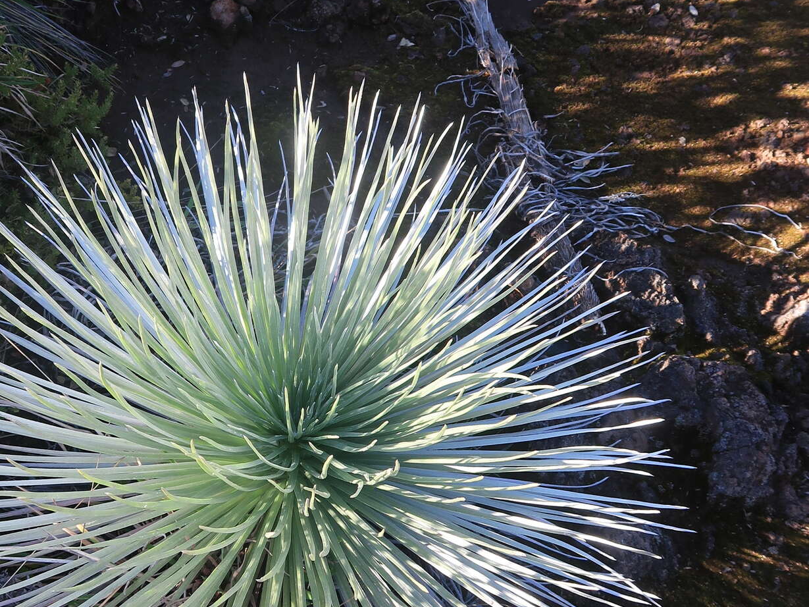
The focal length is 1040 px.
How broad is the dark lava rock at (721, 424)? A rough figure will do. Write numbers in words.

Ninety-three millimetres

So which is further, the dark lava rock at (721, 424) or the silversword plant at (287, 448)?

The dark lava rock

